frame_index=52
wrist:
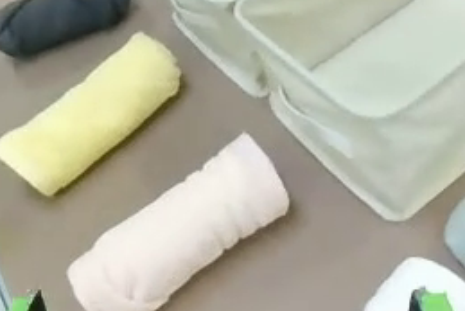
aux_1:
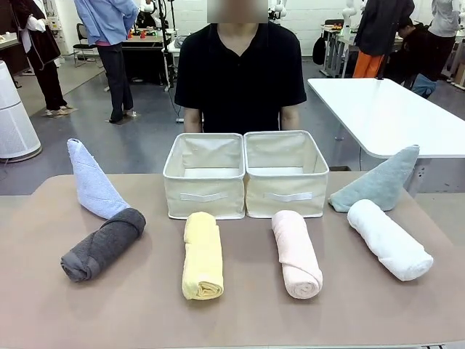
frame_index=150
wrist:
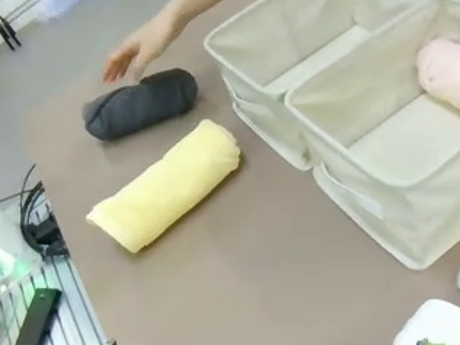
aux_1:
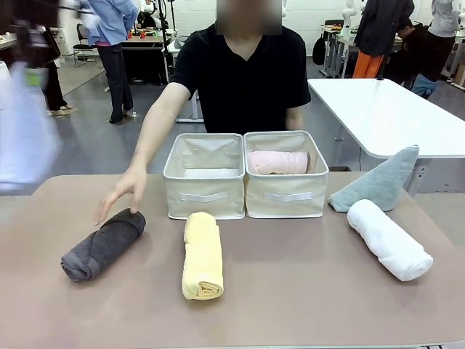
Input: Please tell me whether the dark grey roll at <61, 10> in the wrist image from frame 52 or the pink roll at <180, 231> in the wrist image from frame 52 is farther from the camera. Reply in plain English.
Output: Measured from the camera, the farther of the dark grey roll at <61, 10> in the wrist image from frame 52 and the pink roll at <180, 231> in the wrist image from frame 52 is the dark grey roll.
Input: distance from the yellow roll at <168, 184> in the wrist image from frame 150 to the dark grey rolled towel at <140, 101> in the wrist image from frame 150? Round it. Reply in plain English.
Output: As the crow flies, the yellow roll at <168, 184> in the wrist image from frame 150 to the dark grey rolled towel at <140, 101> in the wrist image from frame 150 is 9 in.
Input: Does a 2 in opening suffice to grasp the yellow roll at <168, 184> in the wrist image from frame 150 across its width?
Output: no
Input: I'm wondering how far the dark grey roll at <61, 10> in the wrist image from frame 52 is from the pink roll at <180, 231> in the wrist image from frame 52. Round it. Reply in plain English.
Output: In the real scene, the pink roll at <180, 231> in the wrist image from frame 52 and the dark grey roll at <61, 10> in the wrist image from frame 52 are separated by 17 in, point to point.
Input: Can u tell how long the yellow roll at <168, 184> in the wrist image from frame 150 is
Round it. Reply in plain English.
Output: The real-world length of the yellow roll at <168, 184> in the wrist image from frame 150 comes to approximately 9 in.
